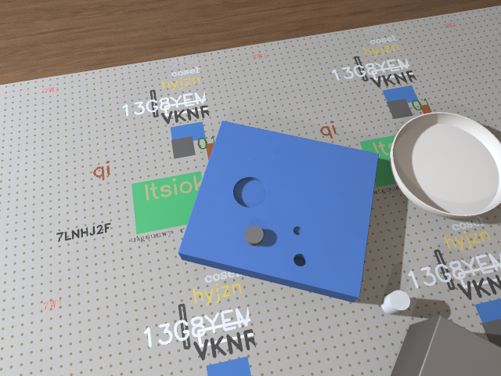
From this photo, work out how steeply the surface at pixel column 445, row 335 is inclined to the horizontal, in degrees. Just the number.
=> 0
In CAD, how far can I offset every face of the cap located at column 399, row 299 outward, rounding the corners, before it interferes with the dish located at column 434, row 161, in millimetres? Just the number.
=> 86
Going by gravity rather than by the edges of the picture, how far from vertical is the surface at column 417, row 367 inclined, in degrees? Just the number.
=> 1
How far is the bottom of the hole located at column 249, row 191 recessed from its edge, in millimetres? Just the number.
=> 5
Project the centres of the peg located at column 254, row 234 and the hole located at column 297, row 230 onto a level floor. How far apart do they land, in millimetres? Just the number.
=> 39
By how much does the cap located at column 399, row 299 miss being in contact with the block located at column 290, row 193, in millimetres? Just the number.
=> 24
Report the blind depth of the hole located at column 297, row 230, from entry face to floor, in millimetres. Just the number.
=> 3
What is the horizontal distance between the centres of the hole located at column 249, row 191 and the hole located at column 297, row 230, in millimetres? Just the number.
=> 56
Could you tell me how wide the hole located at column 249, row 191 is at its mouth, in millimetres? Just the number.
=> 31
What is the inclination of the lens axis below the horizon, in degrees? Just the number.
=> 65
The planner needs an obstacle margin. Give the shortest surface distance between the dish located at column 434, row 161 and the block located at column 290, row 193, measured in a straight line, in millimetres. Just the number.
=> 14
